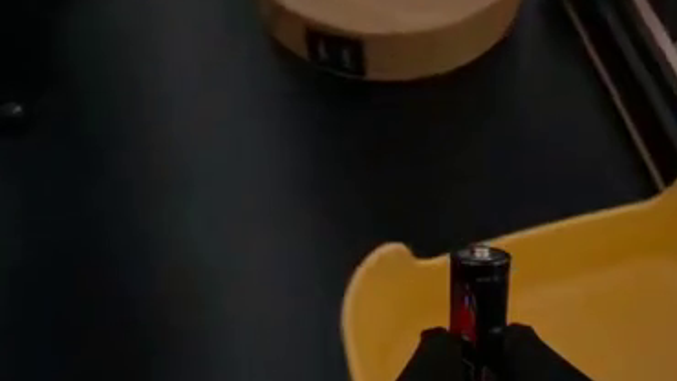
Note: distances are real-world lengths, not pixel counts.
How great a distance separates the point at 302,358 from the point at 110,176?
0.417 ft

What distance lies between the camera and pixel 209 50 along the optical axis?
321mm

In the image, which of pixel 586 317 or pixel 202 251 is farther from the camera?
pixel 202 251

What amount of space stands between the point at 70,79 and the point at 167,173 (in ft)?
0.269

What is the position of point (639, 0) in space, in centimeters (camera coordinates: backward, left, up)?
(-28.6, -14.8, 9.3)

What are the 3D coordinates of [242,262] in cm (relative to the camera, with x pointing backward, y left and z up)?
(-25.6, 4.0, -3.1)

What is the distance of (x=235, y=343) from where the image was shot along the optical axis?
0.237m

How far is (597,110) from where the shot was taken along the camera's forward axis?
0.905 ft

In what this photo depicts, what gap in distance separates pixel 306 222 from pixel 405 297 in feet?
0.248

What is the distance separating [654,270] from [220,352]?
0.176 metres

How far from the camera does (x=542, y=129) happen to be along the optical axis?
0.898ft

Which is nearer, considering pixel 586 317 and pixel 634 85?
pixel 586 317

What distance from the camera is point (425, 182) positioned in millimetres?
266

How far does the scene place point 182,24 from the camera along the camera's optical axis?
33.3 centimetres

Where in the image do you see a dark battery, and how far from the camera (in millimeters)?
(478,312), 97 millimeters

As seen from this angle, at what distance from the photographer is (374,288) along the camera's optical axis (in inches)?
7.26

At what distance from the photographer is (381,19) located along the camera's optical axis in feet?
0.906

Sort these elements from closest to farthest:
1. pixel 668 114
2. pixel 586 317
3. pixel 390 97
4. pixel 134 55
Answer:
pixel 586 317
pixel 668 114
pixel 390 97
pixel 134 55
